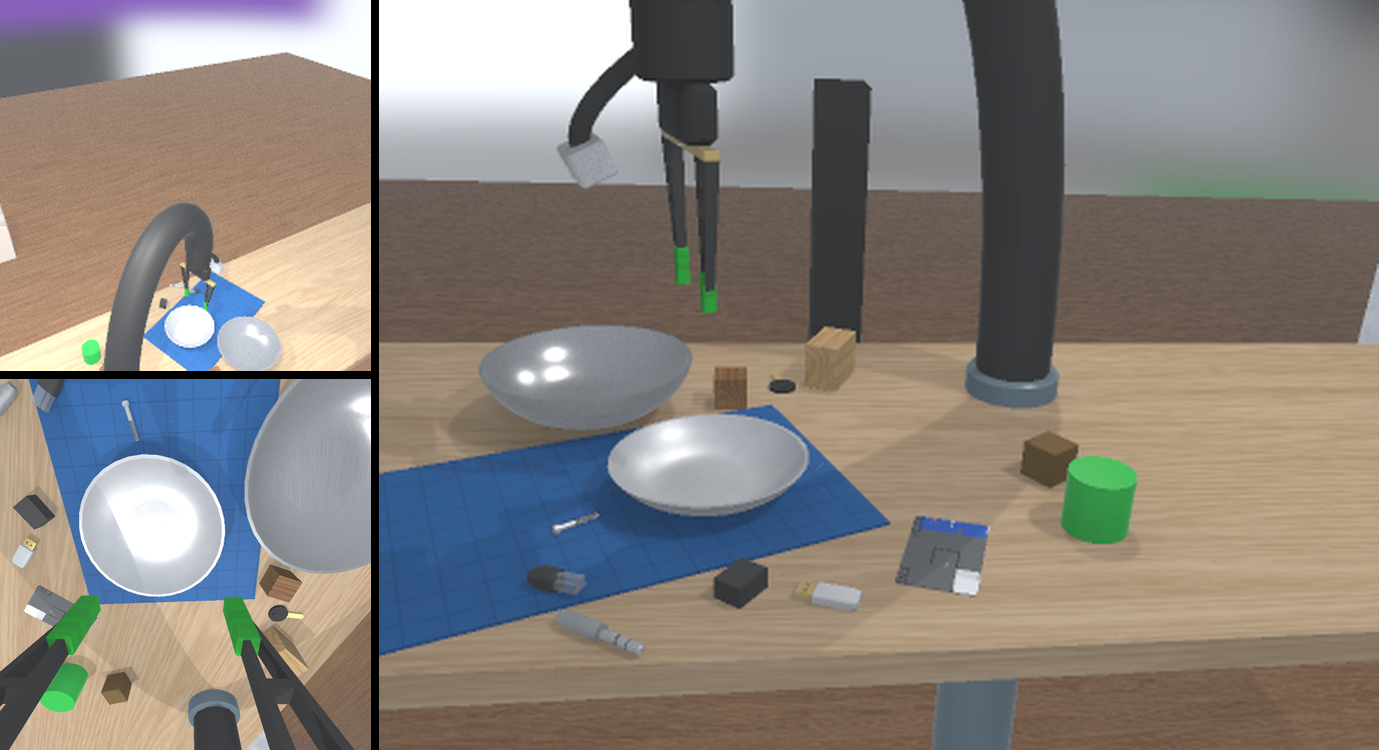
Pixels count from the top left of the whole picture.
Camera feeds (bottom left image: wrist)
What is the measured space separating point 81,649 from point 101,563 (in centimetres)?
17.3

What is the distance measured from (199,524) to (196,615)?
0.132 meters

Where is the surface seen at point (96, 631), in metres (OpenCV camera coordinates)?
(-0.130, 0.098, 0.301)

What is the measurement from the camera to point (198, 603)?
0.920 ft

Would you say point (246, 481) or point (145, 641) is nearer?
point (246, 481)

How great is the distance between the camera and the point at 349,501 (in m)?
0.216

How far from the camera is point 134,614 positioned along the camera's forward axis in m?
0.288

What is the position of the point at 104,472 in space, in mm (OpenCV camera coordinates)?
(-73, -82, 185)

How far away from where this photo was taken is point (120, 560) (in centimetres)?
23.9

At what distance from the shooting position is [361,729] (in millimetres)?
1626

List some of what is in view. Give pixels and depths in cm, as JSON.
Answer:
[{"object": "bowl", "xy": [151, 525], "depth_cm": 22.8}, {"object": "plug", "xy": [48, 389], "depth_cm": 17.2}, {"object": "block", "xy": [279, 583], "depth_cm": 23.3}, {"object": "bolt", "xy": [130, 419], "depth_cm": 18.6}, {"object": "USB stick", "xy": [25, 552], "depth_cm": 24.1}]

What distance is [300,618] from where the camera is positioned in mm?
287

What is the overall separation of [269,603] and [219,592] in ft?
0.237

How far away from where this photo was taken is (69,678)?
30.8 centimetres

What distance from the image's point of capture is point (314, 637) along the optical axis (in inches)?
12.02

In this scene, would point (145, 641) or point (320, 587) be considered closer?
point (320, 587)

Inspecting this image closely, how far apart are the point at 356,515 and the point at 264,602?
0.462 ft

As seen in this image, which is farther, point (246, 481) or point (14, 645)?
point (14, 645)
